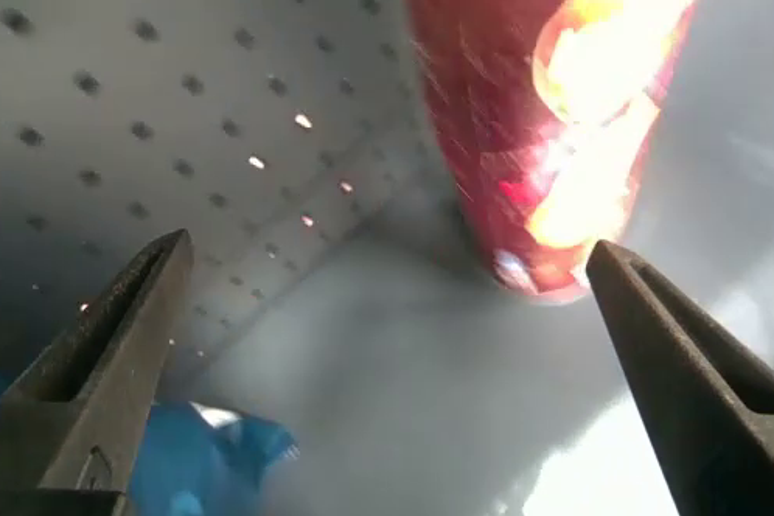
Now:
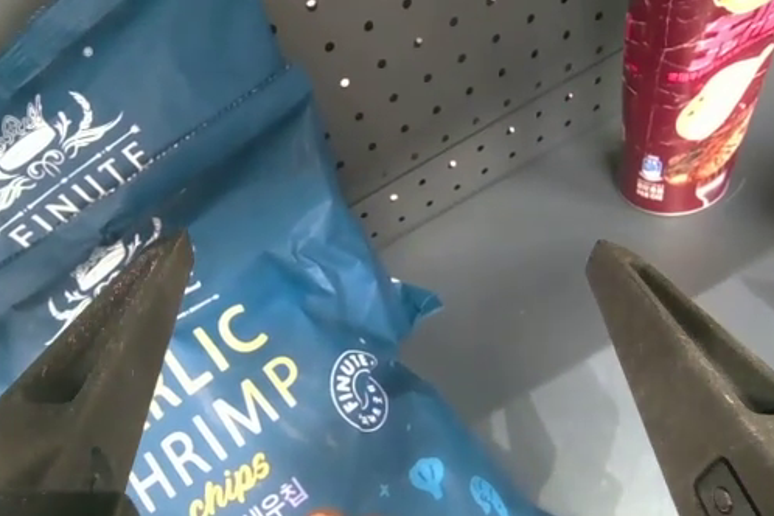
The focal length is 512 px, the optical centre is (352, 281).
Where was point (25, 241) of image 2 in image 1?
out of view
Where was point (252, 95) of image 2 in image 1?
out of view
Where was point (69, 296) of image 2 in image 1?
out of view
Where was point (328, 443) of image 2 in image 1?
out of view
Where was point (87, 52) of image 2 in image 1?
out of view
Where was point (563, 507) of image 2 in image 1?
out of view
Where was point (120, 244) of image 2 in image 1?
out of view
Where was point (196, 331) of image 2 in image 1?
out of view
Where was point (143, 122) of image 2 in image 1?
out of view
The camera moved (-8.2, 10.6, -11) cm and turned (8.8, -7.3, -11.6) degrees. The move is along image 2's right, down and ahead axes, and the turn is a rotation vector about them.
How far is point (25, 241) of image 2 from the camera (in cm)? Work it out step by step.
Match in image 1: out of view, so can't triangulate
Depth ≈ 18.9 cm
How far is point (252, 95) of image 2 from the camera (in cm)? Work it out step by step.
Match in image 1: out of view, so can't triangulate
Depth ≈ 19.2 cm
